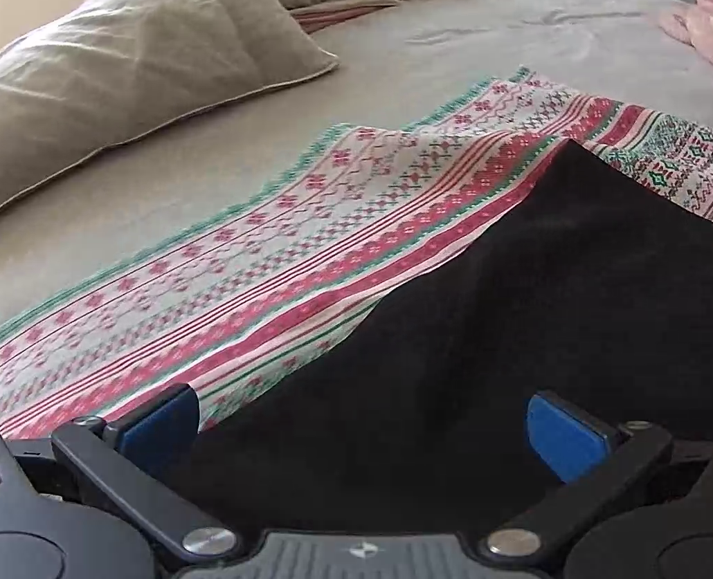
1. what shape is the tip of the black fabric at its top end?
it comes to a pointed corner, like the tip of a triangle.
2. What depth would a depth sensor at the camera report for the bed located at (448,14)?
about 26.9 in
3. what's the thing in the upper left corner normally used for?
resting your head on
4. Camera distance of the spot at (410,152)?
about 14.5 in
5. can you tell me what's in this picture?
a gripper with blue pads is over a bed where black fabric lies on a red, green and white patterned cloth, with a pale pillow at the upper left.
